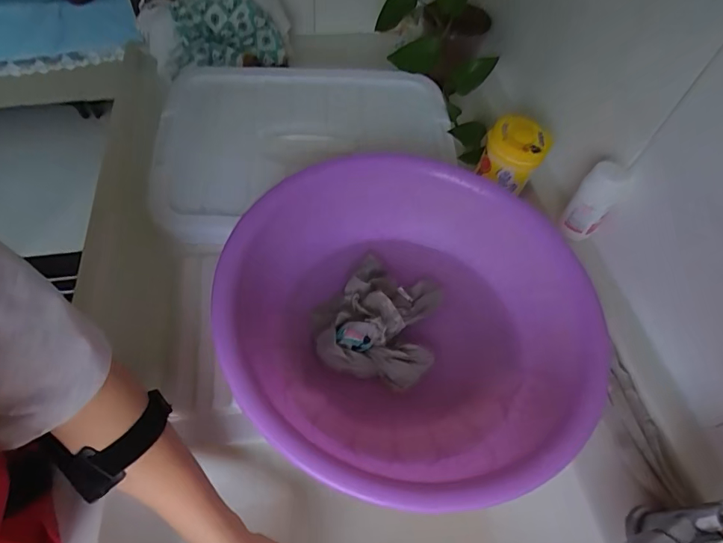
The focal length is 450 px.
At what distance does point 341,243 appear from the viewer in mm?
550

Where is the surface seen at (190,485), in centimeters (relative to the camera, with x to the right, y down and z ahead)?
(-13.2, 16.4, 33.8)

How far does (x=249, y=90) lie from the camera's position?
2.470 feet

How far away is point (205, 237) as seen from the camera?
0.56m

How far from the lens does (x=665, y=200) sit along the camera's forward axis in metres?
0.51

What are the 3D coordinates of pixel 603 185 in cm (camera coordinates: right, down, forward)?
(27.1, -9.6, 52.2)

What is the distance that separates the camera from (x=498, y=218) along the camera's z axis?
1.715ft

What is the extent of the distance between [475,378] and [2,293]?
0.41 m

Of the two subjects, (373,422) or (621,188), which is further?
(621,188)

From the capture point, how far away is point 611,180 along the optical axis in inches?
20.32

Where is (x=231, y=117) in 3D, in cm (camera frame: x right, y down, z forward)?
(-23.6, -27.7, 79.8)

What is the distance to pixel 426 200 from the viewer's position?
0.54 meters

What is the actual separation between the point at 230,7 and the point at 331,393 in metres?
0.62

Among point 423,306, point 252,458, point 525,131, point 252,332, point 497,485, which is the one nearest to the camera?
point 497,485

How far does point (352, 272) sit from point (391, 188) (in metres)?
0.11

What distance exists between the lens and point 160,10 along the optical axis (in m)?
0.72

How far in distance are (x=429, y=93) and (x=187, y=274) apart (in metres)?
0.48

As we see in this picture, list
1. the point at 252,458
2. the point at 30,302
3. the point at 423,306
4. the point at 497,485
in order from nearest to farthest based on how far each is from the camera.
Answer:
the point at 30,302 < the point at 497,485 < the point at 252,458 < the point at 423,306

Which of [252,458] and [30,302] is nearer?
[30,302]

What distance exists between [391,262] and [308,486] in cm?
28.5

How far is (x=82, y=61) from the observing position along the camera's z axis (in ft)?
6.72

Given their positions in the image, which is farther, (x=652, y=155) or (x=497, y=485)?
(x=652, y=155)
